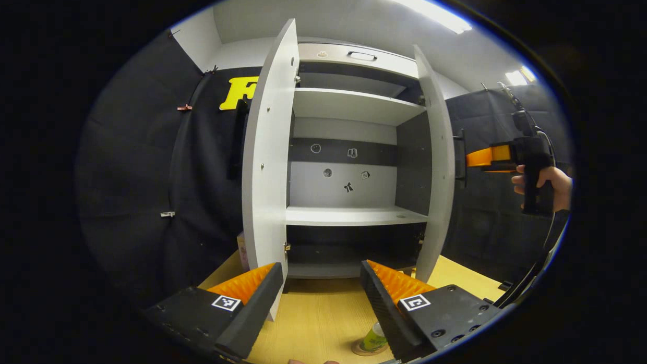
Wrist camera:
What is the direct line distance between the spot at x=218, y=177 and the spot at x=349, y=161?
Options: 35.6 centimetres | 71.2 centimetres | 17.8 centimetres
71.2 centimetres
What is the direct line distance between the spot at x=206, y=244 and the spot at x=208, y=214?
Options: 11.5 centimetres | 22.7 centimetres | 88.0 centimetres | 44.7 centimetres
22.7 centimetres
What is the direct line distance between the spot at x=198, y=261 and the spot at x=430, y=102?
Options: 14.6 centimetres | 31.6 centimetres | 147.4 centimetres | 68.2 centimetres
147.4 centimetres
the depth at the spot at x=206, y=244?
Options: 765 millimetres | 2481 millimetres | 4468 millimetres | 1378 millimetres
765 millimetres
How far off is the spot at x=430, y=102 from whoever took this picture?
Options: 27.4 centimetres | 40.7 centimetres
40.7 centimetres
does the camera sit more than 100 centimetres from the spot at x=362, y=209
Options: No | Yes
No
